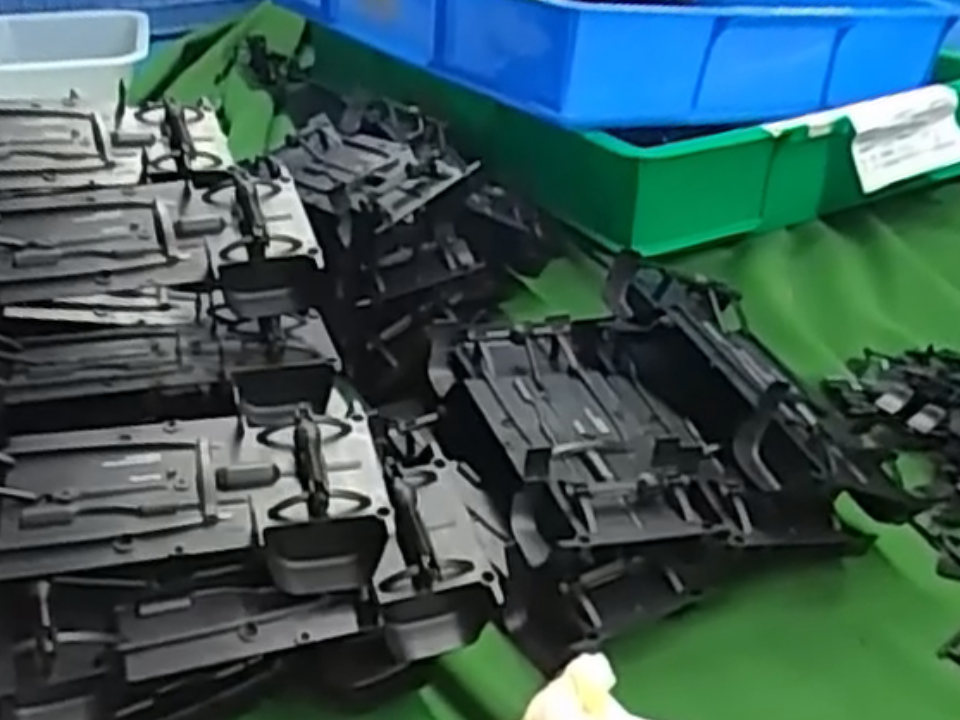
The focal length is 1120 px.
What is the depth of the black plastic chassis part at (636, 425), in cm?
51.1
